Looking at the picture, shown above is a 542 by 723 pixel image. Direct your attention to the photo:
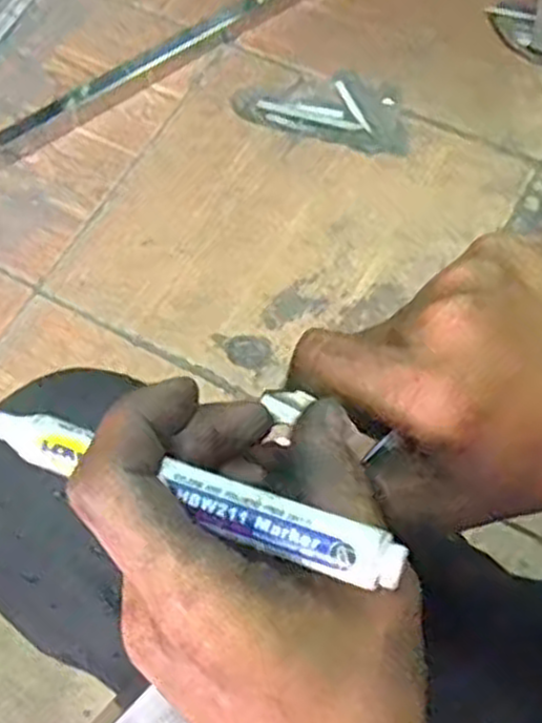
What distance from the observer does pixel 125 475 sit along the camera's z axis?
0.664 feet

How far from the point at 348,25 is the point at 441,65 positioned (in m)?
0.134

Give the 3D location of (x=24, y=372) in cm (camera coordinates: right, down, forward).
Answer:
(-25.6, 1.2, 84.7)

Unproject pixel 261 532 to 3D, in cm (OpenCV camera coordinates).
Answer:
(-0.3, 4.4, 21.1)

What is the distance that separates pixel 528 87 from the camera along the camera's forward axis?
101.4 centimetres

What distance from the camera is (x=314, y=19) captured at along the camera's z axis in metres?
1.092

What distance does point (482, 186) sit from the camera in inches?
37.51

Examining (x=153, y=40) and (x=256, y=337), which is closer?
(x=256, y=337)

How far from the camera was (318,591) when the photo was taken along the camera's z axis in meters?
0.212

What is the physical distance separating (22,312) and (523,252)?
2.266 ft

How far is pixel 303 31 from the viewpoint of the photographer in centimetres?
107.9

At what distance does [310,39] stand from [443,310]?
906 millimetres

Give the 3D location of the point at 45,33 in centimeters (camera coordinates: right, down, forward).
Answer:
(-28.7, -41.4, 107.6)

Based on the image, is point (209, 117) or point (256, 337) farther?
point (209, 117)

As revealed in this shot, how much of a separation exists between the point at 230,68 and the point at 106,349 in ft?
1.338

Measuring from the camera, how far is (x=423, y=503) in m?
0.262

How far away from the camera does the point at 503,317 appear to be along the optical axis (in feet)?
0.815

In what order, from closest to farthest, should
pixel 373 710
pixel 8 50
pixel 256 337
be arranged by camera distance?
pixel 373 710 → pixel 256 337 → pixel 8 50

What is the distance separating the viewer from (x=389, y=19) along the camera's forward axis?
3.562ft

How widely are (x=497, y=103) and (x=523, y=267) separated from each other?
80.3 centimetres

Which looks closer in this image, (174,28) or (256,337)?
(256,337)

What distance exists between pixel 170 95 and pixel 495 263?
0.825 metres

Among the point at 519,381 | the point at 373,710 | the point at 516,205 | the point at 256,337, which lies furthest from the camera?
the point at 516,205
